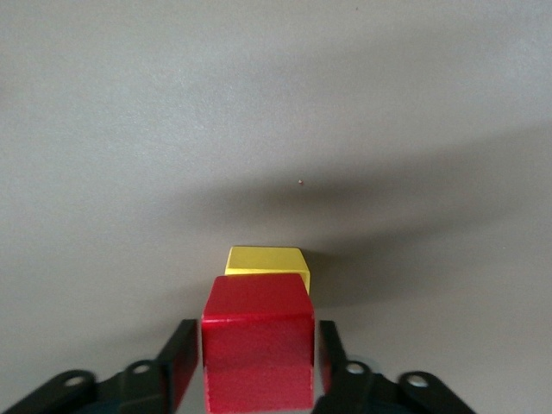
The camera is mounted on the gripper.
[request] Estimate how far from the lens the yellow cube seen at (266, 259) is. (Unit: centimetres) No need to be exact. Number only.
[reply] 21
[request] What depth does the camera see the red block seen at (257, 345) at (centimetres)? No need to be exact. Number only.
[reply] 14
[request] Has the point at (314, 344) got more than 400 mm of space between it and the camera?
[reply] nope
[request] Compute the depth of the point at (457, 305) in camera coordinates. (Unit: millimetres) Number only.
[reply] 262
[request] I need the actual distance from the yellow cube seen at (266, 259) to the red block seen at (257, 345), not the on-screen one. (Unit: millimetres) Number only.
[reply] 74
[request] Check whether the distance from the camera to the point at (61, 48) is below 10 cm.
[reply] nope
